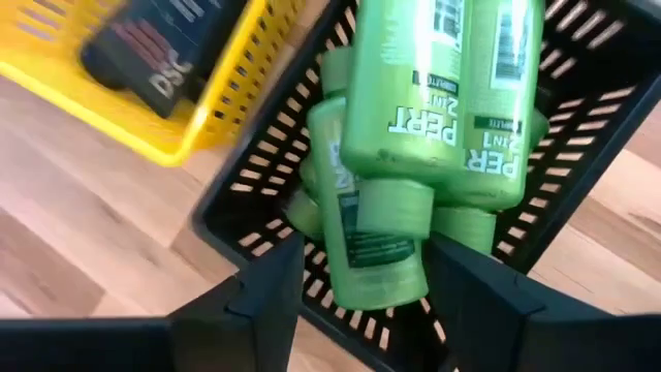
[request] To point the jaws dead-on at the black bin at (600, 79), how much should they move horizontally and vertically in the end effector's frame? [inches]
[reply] You'd move 3.7 in to the right and 1.9 in up.
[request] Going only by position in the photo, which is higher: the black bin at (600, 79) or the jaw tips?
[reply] The black bin at (600, 79) is higher in the photo.
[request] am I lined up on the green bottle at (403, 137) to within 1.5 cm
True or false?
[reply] false
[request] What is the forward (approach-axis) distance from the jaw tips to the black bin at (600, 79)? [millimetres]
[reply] 41 mm from the fingertips.
